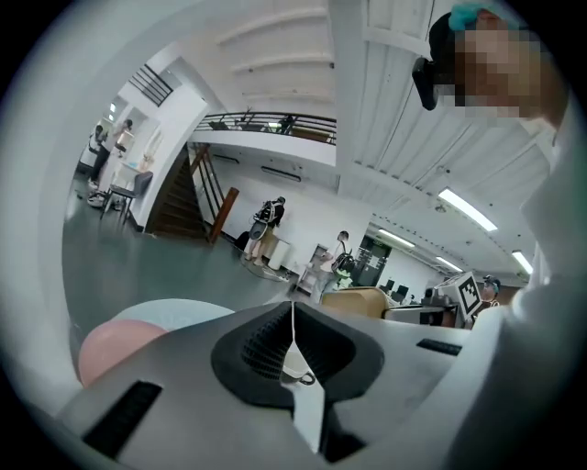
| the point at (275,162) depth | 365.3 cm. |
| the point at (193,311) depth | 45.9 cm. |
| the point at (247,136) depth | 309.9 cm. |
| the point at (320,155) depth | 253.0 cm. |
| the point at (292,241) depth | 369.8 cm. |
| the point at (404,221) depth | 335.1 cm. |
